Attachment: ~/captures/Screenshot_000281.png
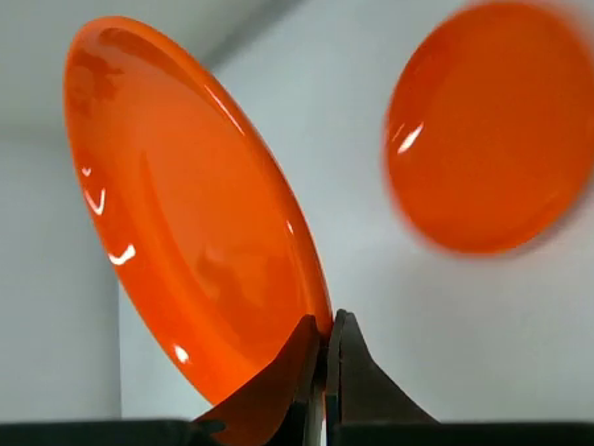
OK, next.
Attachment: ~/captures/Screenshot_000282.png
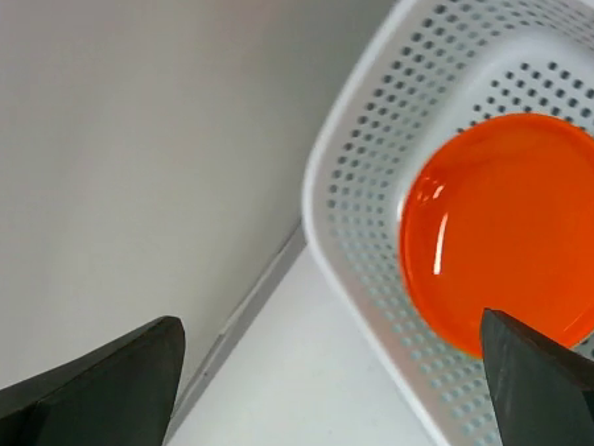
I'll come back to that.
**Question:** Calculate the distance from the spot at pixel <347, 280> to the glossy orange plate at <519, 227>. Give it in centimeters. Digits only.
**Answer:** 12.7

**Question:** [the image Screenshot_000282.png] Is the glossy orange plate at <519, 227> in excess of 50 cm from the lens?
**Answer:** no

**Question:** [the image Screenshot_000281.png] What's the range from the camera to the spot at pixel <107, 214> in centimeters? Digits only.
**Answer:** 24.6

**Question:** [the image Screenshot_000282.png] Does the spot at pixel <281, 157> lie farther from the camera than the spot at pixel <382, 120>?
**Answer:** yes

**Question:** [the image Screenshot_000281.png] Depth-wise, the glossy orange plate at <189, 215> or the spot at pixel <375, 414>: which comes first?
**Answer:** spot at pixel <375, 414>

